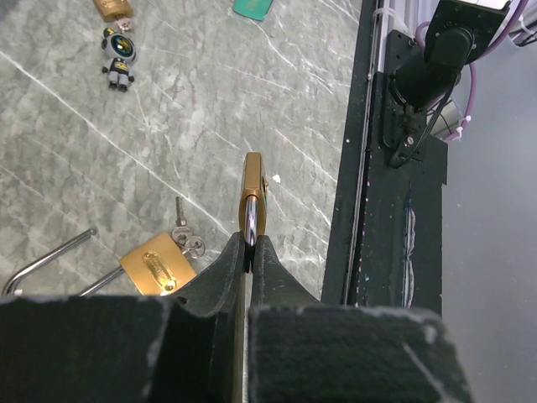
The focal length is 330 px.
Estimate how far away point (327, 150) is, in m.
0.39
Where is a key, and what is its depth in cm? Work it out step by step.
Pixel: (195, 247)
Edge pixels: (185, 242), (204, 251)
Apparent size = √((204 − 185)² + (251 − 242)²) = 21 px
Actual size ≈ 2.0 cm
Depth = focal length × actual size ÷ apparent size = 330 × 2.0 ÷ 21 = 31.4 cm
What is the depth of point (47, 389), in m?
0.03
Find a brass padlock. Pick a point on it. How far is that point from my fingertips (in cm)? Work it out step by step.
Where the fingertips would meet: at (254, 242), depth ≈ 14.9 cm
Brass padlock: at (157, 266), depth ≈ 27.0 cm
Forward = object depth − fingertip depth = 27.0 − 14.9 = 12.1 cm
Right of the fingertips ≈ -8.5 cm
Down from the fingertips ≈ 3.4 cm
Total distance = √(forward² + right² + down²) = √(12.1² + (-8.5)² + 3.4²) = 15.2 cm
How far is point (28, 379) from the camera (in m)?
0.03
